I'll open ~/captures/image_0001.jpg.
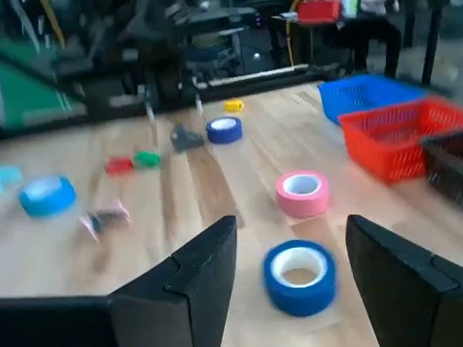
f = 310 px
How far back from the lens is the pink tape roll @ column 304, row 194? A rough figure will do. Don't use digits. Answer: fourteen inches
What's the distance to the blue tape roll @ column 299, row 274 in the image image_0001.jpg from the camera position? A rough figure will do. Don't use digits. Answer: eleven inches
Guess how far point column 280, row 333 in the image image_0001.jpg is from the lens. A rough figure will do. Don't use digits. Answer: nine inches
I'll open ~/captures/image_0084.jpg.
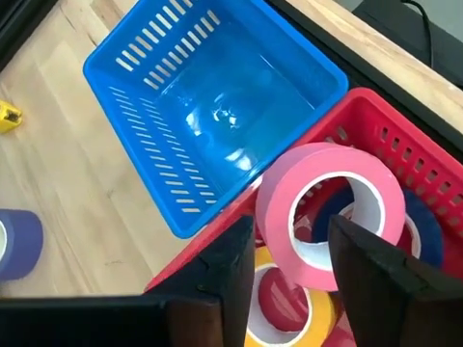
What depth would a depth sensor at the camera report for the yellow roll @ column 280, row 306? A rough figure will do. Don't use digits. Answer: seven inches
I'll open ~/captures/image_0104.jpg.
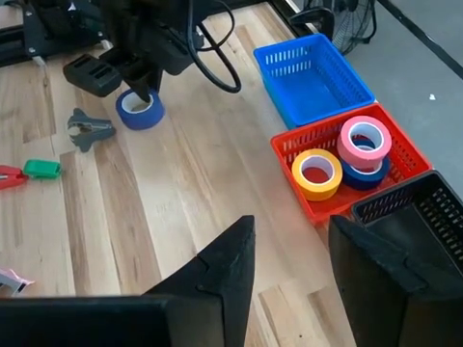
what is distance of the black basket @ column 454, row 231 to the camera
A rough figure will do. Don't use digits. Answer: twelve inches
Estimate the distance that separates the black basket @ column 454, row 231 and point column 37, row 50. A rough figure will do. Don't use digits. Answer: twenty-six inches
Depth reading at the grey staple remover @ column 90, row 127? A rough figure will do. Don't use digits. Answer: eighteen inches
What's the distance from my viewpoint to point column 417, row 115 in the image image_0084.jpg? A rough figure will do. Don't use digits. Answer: six inches
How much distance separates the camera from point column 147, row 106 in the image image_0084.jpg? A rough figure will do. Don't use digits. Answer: ten inches
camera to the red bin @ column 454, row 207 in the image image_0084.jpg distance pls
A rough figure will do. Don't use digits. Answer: five inches
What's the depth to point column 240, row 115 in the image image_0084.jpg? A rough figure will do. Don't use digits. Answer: nine inches
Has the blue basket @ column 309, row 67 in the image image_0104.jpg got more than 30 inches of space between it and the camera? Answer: no
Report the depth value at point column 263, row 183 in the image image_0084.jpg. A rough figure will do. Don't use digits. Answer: five inches
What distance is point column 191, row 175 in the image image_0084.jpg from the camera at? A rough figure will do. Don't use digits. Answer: eight inches
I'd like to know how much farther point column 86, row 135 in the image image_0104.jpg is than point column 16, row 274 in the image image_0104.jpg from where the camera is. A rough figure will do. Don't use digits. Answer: three inches
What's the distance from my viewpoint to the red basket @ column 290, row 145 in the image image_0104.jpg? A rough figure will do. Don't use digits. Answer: fifteen inches
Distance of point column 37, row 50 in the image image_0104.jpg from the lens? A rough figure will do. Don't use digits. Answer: twenty-one inches
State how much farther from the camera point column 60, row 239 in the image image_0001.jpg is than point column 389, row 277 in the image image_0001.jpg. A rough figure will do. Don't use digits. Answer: twelve inches
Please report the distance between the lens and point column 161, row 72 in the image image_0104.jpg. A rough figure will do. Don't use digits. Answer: eighteen inches
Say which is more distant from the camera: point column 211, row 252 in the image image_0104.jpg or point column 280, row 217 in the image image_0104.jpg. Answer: point column 280, row 217 in the image image_0104.jpg
